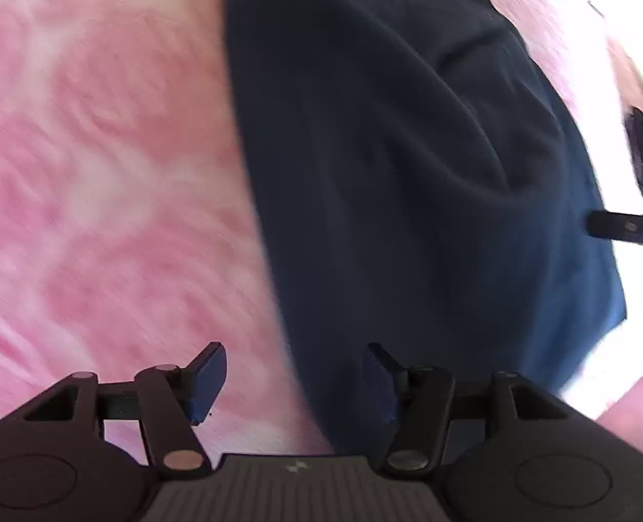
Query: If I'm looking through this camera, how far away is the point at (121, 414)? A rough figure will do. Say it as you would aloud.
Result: Eight centimetres.
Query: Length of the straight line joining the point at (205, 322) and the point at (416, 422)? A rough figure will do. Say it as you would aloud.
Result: Sixteen centimetres.
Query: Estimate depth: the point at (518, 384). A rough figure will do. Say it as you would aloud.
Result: Nine centimetres.
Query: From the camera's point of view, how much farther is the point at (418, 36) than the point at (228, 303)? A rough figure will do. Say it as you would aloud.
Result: Five centimetres.
